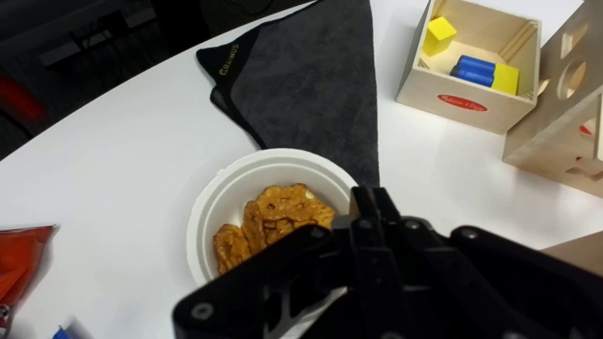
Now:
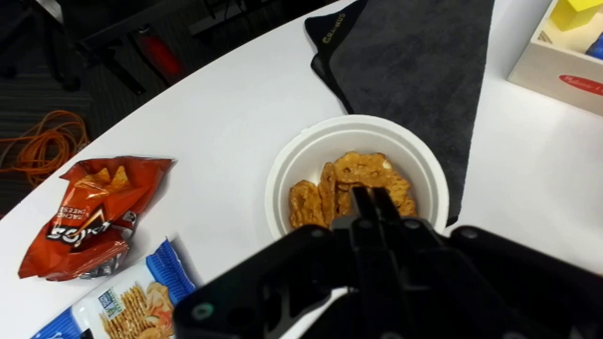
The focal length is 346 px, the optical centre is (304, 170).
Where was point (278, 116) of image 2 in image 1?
[183, 156]
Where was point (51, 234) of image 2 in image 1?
out of view
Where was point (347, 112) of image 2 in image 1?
[259, 145]
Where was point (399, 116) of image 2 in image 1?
[309, 143]
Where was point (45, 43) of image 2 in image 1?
out of view
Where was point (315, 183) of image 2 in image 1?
[238, 225]
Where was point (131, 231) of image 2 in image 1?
[4, 330]
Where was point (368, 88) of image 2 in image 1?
[275, 118]
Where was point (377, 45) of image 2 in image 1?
[276, 75]
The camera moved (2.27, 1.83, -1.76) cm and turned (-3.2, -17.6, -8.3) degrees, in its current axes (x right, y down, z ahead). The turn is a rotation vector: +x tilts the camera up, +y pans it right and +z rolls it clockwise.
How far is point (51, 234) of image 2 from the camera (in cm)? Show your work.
Match in image 1: out of view, so can't triangulate
Depth by eye ~ 35.6 cm
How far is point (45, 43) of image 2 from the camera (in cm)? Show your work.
Match in image 1: out of view, so can't triangulate
Depth by eye ~ 157.0 cm
